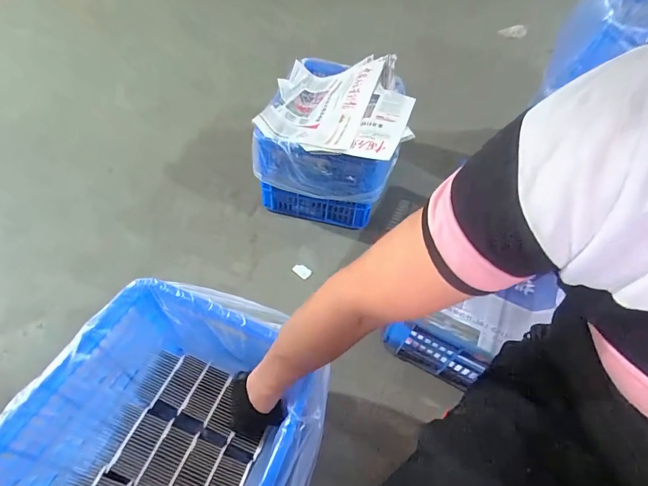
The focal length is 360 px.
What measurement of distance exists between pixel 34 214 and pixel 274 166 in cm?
56.4

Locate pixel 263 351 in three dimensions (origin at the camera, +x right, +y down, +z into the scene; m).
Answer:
(-0.099, 0.178, 0.590)

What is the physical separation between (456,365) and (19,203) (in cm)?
102.1

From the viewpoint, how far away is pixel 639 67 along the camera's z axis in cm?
17.8

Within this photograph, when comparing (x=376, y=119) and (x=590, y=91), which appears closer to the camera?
(x=590, y=91)

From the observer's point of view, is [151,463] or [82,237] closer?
[151,463]

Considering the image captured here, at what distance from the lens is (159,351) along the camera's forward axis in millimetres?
717

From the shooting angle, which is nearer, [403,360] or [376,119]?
[403,360]

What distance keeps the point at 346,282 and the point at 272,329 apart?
0.751 ft

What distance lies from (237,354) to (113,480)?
0.28m

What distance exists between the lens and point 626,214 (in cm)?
17.9

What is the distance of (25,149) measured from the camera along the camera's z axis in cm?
88.3

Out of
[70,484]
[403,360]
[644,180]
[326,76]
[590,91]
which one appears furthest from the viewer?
[326,76]

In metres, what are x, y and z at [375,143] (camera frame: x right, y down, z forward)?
(0.128, -0.248, 0.895)

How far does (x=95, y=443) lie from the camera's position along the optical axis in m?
0.61

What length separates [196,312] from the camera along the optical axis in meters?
0.60

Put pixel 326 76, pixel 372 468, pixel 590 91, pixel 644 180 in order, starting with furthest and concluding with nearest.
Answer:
pixel 326 76, pixel 372 468, pixel 590 91, pixel 644 180

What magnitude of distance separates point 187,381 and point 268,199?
1.851ft

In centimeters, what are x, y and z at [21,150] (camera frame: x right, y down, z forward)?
(-74.4, -22.8, 88.0)

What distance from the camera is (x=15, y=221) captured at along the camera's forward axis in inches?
32.41

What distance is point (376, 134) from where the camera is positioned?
35.65 inches

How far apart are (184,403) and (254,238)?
1.720 ft

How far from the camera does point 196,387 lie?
0.69 metres
